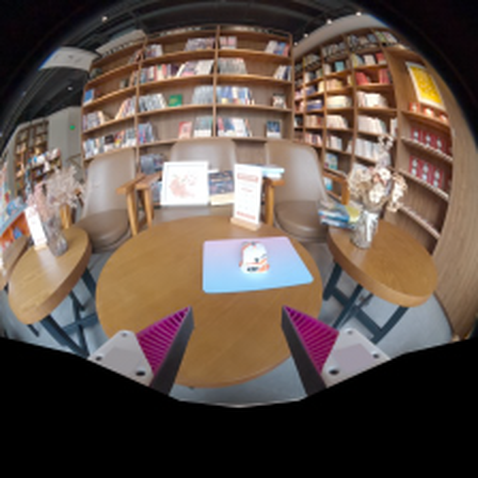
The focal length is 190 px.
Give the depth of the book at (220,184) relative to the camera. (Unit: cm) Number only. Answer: 108.6
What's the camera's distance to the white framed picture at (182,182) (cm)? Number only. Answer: 105.9
